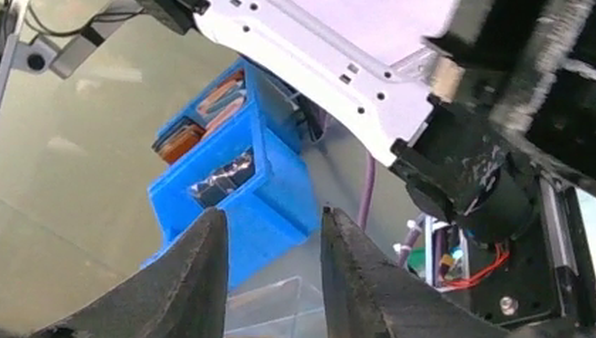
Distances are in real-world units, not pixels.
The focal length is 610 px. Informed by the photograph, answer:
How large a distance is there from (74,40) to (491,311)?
62.8 cm

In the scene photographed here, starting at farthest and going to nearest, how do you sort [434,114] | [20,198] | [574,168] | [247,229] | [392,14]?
[20,198] → [392,14] → [247,229] → [434,114] → [574,168]

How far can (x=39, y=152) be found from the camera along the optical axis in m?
1.442

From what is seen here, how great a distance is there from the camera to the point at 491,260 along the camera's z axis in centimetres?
53.1

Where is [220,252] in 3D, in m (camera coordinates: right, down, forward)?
(-0.016, 0.016, 0.121)

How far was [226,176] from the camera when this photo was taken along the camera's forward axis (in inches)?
30.78

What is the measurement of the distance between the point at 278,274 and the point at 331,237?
61.7cm

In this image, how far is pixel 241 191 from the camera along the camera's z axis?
68.0 centimetres

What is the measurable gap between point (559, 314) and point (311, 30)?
28.7 cm

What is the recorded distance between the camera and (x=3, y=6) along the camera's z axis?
2.286 ft

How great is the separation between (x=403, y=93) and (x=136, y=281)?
1.287 ft

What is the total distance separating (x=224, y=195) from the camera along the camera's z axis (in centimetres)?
79.1

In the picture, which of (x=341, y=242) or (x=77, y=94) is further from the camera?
(x=77, y=94)

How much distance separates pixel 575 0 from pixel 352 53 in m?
0.348

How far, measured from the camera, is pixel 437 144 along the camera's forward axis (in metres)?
0.462

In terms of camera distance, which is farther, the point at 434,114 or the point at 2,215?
the point at 2,215

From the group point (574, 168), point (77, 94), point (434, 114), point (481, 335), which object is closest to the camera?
point (481, 335)

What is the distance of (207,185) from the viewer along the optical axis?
31.39 inches

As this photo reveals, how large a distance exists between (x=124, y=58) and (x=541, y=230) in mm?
1004

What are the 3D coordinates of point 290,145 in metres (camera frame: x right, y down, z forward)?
(-0.012, -0.032, 0.819)

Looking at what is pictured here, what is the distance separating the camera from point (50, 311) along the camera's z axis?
1857mm

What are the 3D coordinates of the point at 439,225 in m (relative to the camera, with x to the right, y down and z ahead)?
(0.138, 0.055, 0.610)
